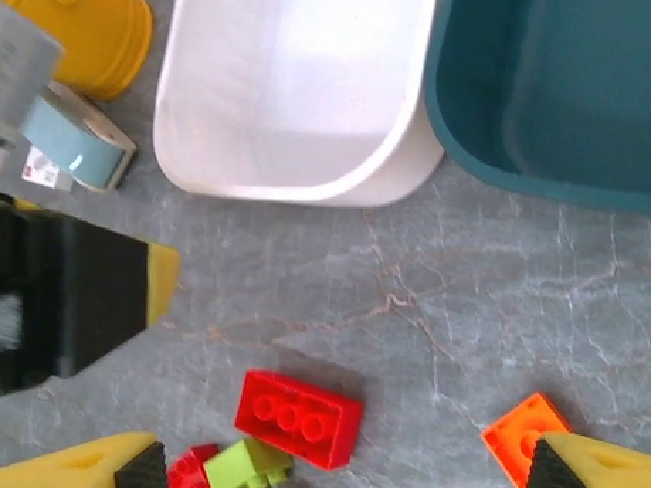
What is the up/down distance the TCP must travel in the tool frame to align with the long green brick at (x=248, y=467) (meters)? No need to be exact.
Down: 0.15 metres

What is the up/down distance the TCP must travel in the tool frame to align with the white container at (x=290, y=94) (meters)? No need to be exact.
Up: 0.01 metres

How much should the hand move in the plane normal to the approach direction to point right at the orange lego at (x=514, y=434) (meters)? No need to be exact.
Right: 0.07 metres, down: 0.10 metres

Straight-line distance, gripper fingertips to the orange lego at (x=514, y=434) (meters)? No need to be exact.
About 0.16 metres

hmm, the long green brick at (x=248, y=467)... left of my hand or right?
Left

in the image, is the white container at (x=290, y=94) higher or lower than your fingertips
Higher

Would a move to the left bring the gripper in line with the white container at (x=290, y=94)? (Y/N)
Y

